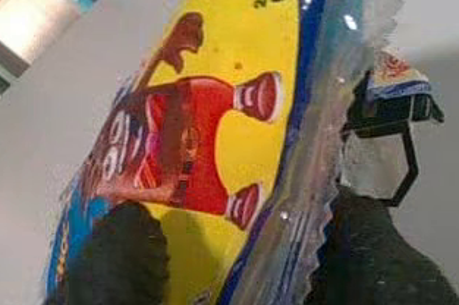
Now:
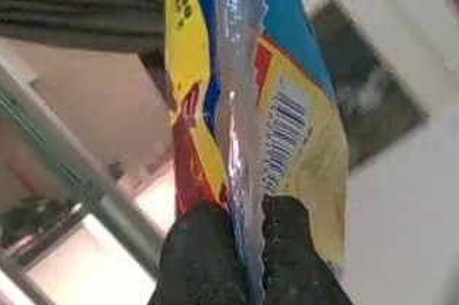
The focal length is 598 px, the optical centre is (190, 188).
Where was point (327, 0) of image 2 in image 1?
out of view
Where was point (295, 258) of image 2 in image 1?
on the gripper
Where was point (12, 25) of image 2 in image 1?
out of view
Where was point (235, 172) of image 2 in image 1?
moved
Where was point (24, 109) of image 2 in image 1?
out of view
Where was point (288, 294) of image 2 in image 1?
on the gripper
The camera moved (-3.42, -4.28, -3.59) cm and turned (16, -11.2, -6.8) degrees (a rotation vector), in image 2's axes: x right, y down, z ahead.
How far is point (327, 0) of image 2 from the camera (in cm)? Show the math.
Same point in image 1: out of view, so can't triangulate
Depth by eye: about 86.6 cm
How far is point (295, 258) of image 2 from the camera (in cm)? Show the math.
Same point in image 1: it moves with the camera, so can't triangulate
Depth by eye: about 7.4 cm
